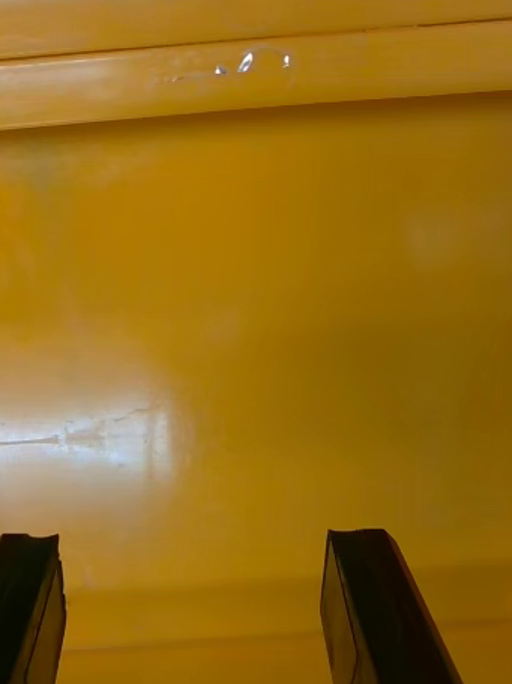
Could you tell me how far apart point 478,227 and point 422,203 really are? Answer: 24 mm
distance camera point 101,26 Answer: 119 mm
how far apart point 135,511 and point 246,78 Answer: 205 mm
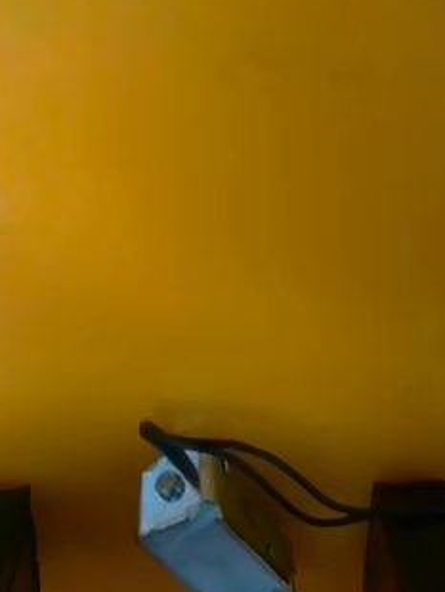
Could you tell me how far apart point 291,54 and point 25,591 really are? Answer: 75 mm
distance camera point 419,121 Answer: 74 mm
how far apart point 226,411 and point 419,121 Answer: 43 mm
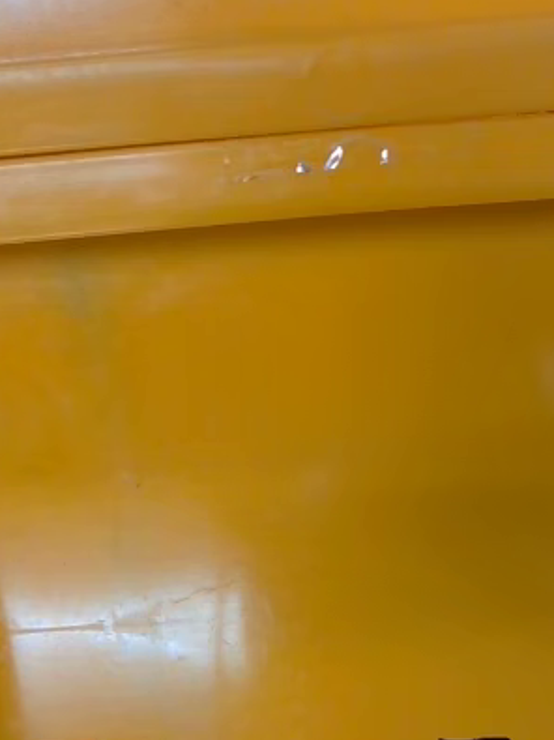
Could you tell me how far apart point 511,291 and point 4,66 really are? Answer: 141 mm
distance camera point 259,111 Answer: 134 mm
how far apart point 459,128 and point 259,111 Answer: 36 mm
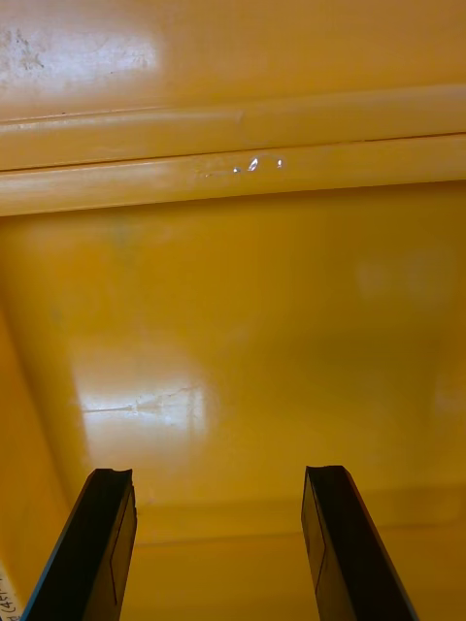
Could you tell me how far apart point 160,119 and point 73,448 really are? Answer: 230 mm
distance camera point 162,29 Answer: 171 mm
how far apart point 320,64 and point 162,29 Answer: 74 mm
